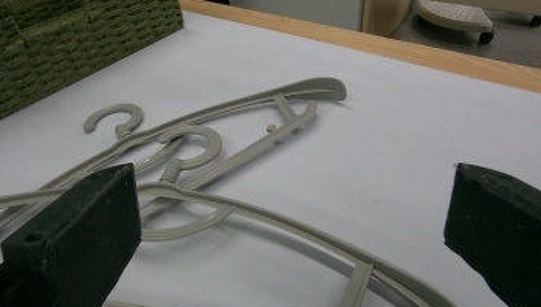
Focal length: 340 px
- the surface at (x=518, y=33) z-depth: 1.704 m
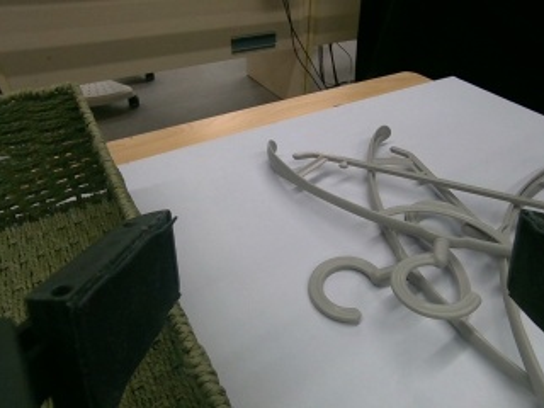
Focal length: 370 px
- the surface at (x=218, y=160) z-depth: 0.446 m
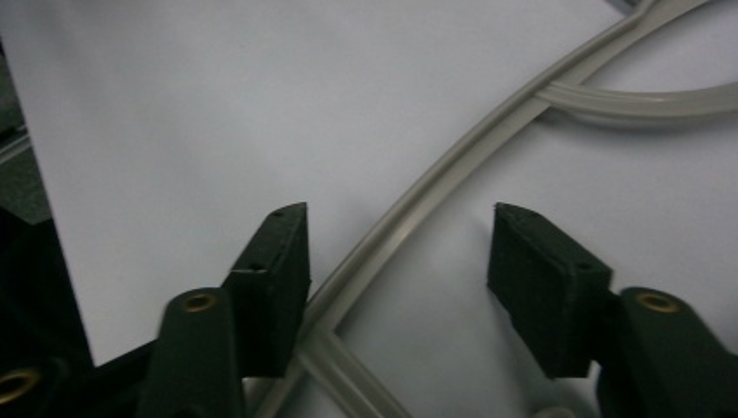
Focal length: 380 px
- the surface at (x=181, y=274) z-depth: 0.107 m
